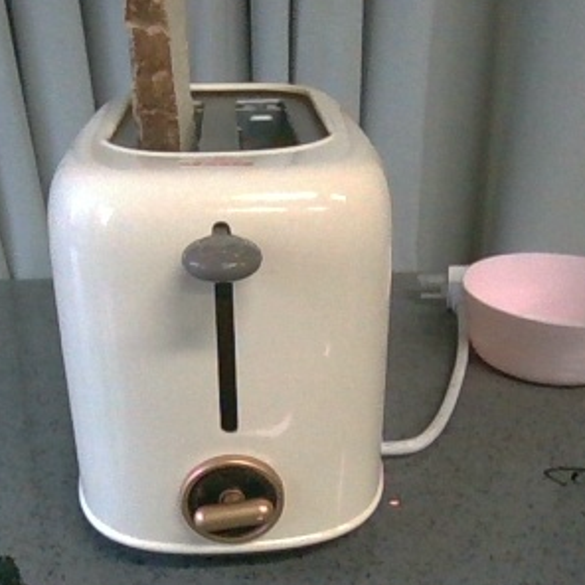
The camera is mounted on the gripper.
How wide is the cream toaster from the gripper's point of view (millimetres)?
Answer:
roughly 117 mm
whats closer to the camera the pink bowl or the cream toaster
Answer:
the cream toaster
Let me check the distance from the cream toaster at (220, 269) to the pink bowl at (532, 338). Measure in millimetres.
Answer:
roughly 270 mm
